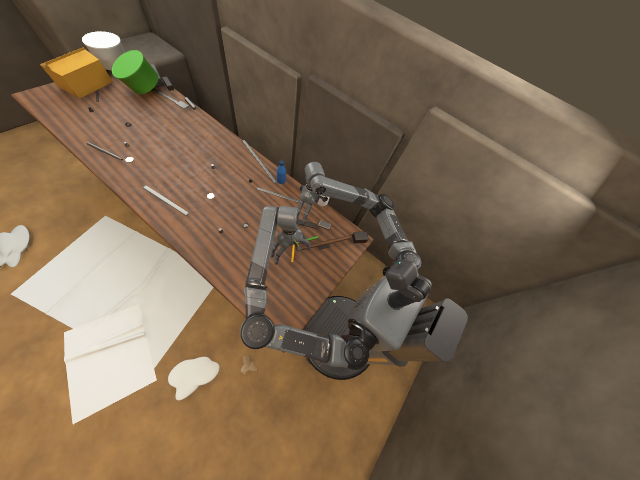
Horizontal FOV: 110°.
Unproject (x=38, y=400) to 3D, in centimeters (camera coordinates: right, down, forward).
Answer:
(-182.5, 104.0, 146.6)

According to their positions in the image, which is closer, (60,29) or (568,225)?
(568,225)

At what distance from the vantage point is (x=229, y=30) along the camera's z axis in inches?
66.01

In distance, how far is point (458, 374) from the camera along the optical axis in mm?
1500

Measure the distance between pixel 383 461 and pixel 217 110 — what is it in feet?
11.133

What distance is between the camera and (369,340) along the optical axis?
0.816m

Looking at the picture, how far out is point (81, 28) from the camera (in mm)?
1850

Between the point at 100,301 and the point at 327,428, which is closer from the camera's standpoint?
the point at 327,428

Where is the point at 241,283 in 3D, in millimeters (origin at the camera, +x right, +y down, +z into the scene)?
(-437, 242, 1260)

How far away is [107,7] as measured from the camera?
188.9 centimetres

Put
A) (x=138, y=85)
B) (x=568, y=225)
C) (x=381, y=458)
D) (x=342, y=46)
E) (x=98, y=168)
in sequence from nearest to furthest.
(x=568, y=225), (x=342, y=46), (x=98, y=168), (x=381, y=458), (x=138, y=85)

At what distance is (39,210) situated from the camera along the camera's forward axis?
2.020m

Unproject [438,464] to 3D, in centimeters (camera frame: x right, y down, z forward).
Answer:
(62.1, 117.6, 118.5)

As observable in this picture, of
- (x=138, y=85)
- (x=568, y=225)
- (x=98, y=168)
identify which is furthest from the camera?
(x=138, y=85)

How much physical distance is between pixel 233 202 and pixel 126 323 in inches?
51.09

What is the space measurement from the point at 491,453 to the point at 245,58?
277.2cm

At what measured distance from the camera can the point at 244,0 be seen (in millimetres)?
1472

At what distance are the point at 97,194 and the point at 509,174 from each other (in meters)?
3.273

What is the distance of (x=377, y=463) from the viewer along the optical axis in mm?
1582

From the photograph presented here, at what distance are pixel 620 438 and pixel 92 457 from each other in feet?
8.358

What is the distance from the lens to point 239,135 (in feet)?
8.110

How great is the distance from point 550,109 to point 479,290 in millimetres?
1280
